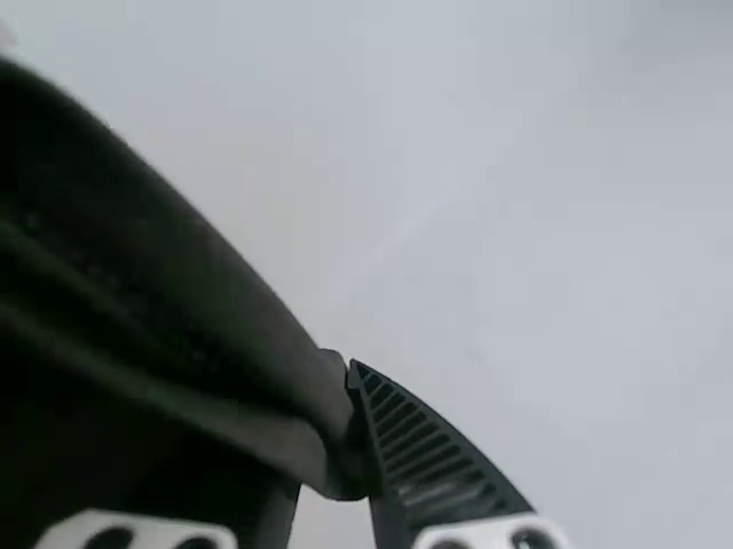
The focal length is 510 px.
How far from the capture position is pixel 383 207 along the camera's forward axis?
38.6 cm

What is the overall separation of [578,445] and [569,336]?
77mm

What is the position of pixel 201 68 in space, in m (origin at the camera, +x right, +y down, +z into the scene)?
(-0.135, -0.158, 0.395)

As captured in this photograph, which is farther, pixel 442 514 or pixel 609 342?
pixel 609 342

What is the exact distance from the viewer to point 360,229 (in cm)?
38.5

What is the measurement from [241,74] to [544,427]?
34.3cm

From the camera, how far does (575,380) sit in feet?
1.22

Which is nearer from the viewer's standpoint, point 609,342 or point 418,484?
point 418,484

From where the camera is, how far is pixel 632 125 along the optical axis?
0.39 meters

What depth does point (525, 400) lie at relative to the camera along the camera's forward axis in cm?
37.2

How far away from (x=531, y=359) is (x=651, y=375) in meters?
0.09

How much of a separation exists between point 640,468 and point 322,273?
0.873 feet

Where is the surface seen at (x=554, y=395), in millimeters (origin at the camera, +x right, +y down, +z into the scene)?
(127, 86, 372)

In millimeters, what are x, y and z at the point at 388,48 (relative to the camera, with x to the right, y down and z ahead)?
(8, -172, 392)

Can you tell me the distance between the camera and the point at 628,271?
0.38 m

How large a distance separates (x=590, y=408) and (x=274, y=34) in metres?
0.36

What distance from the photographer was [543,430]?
1.213 feet

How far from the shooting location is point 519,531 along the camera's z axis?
0.07m

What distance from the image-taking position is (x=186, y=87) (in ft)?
1.29

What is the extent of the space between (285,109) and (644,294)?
0.30 meters
